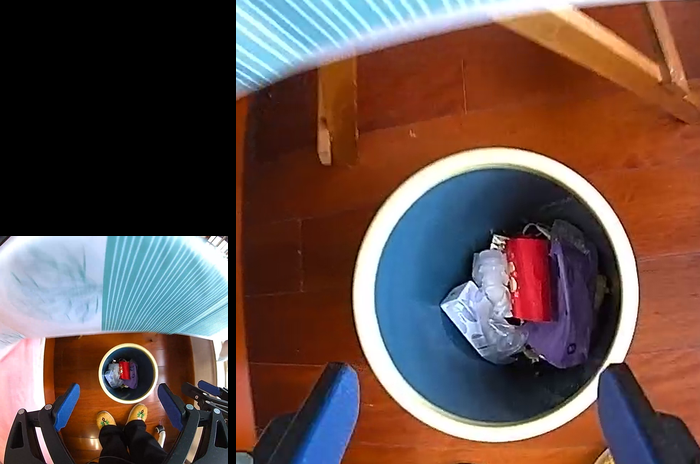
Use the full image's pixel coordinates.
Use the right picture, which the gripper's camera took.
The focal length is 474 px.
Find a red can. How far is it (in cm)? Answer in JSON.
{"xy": [531, 278], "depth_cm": 51.9}
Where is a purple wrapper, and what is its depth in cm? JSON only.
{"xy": [572, 297], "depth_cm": 49.1}
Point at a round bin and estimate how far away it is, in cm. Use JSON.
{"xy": [378, 343], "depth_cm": 39.4}
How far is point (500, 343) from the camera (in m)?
0.555
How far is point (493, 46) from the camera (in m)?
0.664
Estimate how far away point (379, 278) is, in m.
0.413
